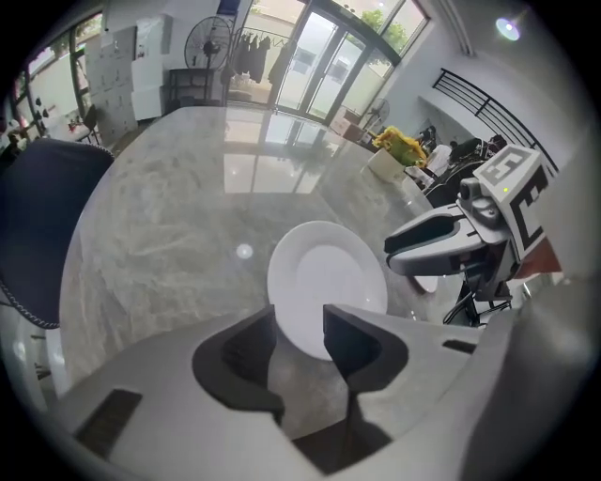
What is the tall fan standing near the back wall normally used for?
It is normally used to move air around and keep people cool.

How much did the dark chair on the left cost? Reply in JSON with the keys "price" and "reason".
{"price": null, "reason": "The photo can't show what the chair cost."}

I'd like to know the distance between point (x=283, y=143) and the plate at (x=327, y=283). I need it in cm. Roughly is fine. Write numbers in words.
Thirty centimetres

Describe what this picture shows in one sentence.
A wide-angle view over a gripper's dark fingers shows a white plate on a shiny grey marbled table, with another gripper to the right and glass doors in the background of a bright room.

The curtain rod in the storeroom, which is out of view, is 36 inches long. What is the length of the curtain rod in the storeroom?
36 inches

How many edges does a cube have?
12 edges

